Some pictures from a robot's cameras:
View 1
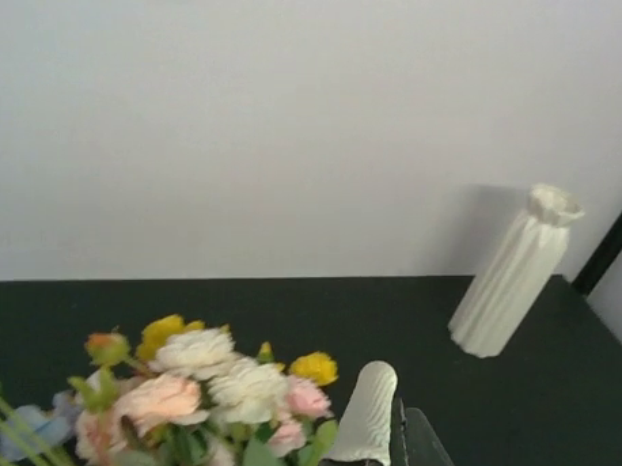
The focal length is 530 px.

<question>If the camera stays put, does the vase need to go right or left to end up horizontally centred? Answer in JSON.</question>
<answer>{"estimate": "left"}</answer>
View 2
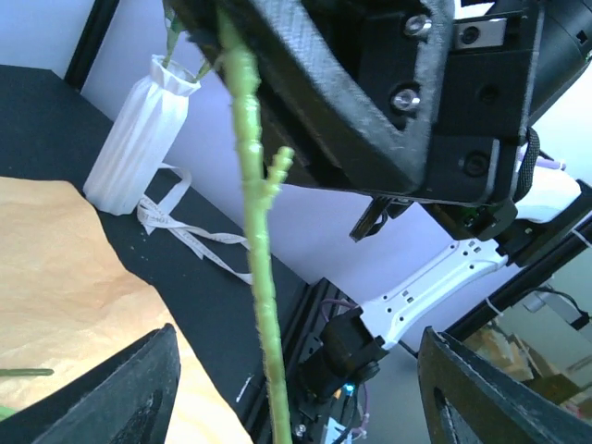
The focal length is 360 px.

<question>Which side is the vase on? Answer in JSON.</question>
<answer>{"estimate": "left"}</answer>
